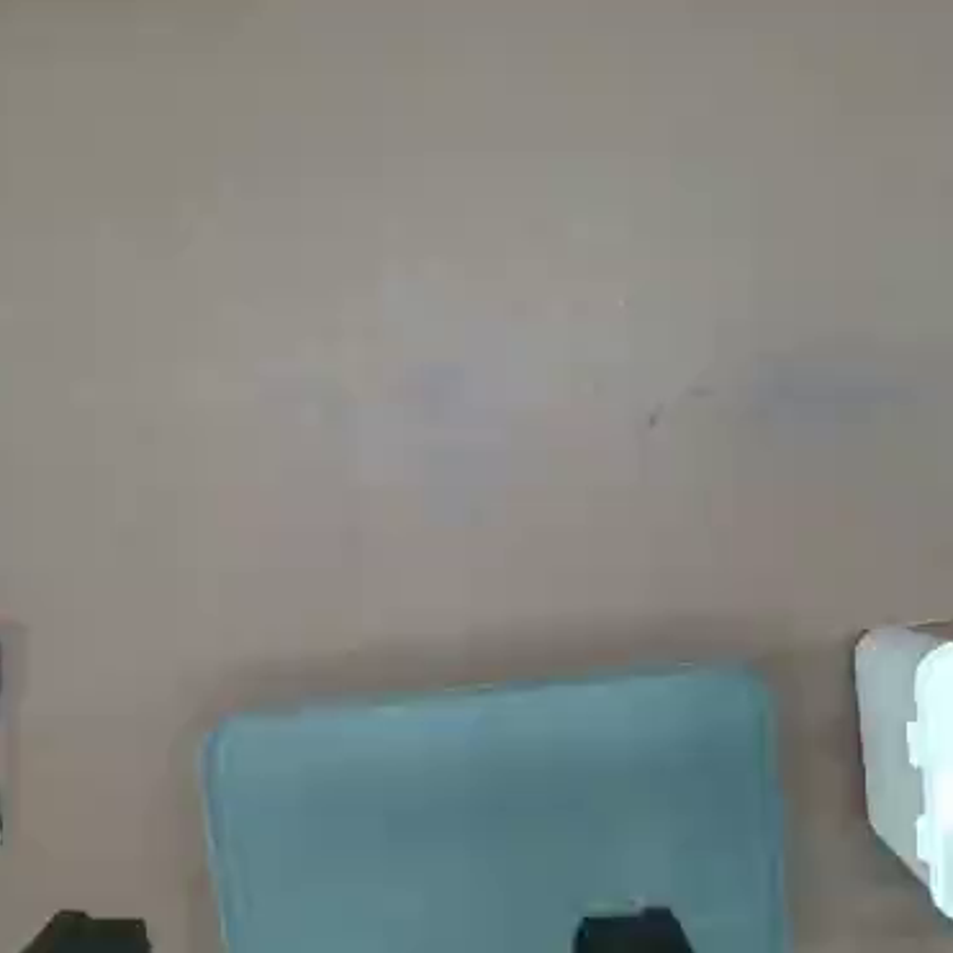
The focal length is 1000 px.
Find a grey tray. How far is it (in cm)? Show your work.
Pixel: (486, 851)
Edge pixels: (217, 906), (784, 848)
Size in the image = √((784 - 217)² + (906 - 848)²) = 570 px
Real size ≈ 35.7 cm
Depth = focal length · real size / size in the image = 1000 · 35.7 / 570 = 62.6 cm
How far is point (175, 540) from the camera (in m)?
0.61
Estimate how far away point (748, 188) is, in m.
0.57
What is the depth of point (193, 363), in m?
0.59
